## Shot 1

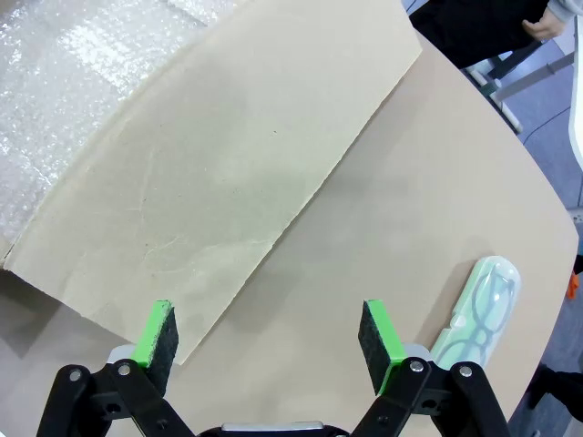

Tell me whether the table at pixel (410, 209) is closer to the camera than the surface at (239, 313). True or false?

false

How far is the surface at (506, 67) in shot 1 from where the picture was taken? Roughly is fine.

147 cm

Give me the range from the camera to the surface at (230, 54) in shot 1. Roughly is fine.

16 cm

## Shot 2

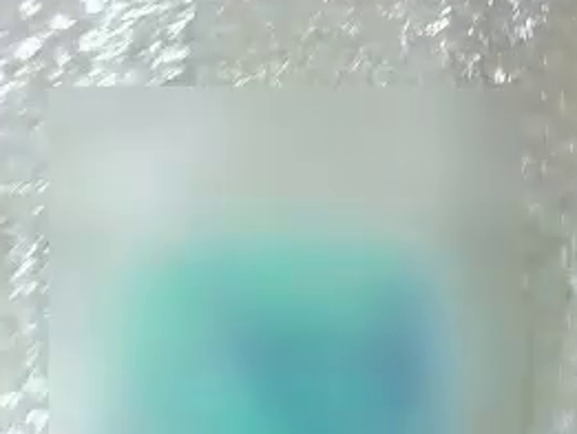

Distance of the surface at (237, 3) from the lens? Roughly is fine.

19 cm

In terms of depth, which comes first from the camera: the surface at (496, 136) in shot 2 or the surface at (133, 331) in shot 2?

the surface at (133, 331) in shot 2

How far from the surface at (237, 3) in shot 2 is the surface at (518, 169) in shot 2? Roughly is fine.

8 cm

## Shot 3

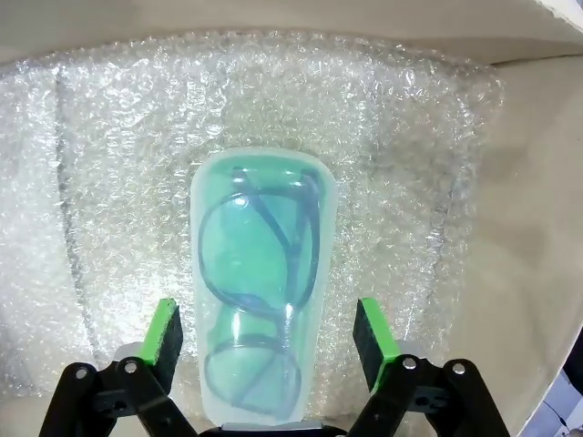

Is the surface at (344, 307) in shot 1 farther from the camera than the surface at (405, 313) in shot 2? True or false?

true

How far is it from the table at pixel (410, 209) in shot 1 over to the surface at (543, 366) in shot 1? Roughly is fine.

211 cm

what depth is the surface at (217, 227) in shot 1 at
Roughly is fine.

19 cm

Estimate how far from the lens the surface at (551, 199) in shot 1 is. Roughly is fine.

35 cm

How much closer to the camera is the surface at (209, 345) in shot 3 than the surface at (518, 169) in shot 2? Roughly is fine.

5 cm

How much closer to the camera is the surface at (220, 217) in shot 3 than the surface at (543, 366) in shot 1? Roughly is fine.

136 cm

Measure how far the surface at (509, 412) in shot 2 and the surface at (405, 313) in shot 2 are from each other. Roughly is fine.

11 cm

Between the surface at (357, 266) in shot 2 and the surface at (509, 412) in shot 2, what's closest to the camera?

the surface at (357, 266) in shot 2

